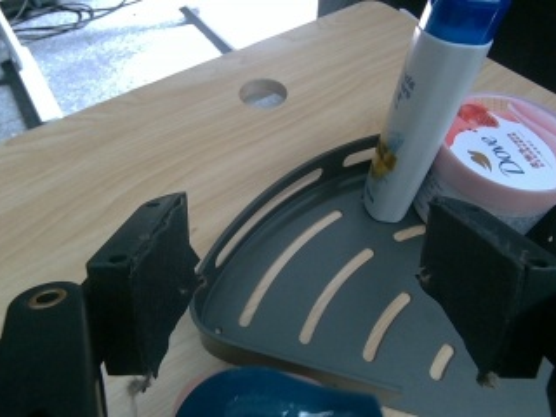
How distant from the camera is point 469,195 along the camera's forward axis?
0.244 m

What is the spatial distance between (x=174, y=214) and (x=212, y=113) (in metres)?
0.298

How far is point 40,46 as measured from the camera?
150.3cm

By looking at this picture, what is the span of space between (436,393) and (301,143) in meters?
0.223

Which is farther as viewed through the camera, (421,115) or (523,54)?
(523,54)

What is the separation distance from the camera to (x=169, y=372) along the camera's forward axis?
22.7 centimetres

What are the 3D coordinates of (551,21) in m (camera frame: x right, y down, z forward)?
(0.762, -0.521, 1.054)

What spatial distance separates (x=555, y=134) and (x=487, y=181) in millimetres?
72

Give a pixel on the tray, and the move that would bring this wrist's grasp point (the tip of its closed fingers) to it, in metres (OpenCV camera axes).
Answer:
[322, 287], offset (0.023, 0.047, 0.149)

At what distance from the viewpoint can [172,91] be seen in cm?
39.2

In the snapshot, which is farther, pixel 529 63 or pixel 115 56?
pixel 115 56

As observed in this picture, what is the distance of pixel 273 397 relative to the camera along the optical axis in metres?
0.087

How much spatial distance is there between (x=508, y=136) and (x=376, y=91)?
17.1cm

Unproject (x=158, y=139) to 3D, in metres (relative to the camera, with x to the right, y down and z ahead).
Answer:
(-0.110, -0.064, 0.348)

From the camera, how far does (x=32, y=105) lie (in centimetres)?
129.3

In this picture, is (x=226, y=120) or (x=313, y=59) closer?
(x=226, y=120)

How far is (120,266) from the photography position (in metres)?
0.068

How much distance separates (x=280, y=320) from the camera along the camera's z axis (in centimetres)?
24.7
